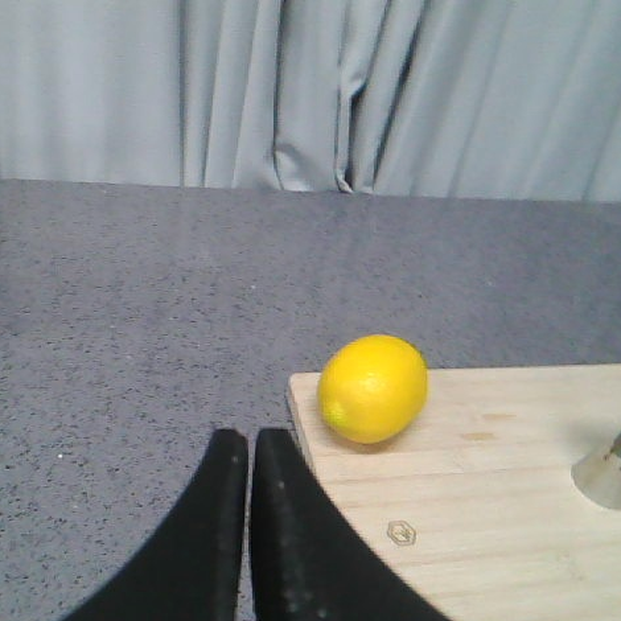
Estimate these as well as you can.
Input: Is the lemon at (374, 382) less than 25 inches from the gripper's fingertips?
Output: Yes.
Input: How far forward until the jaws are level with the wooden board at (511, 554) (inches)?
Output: 8.2 inches.
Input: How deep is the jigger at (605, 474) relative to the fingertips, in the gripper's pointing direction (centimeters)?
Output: 25.3 centimeters.
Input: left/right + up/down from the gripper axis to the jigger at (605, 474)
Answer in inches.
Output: Right 9.0 inches; down 7.3 inches.
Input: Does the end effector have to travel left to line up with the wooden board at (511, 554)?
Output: No.
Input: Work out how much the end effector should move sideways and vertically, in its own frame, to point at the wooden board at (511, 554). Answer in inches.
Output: Right 6.1 inches; down 8.2 inches.
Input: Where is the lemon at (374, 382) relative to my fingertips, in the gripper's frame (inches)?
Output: Right 3.2 inches; down 4.9 inches; forward 10.4 inches.
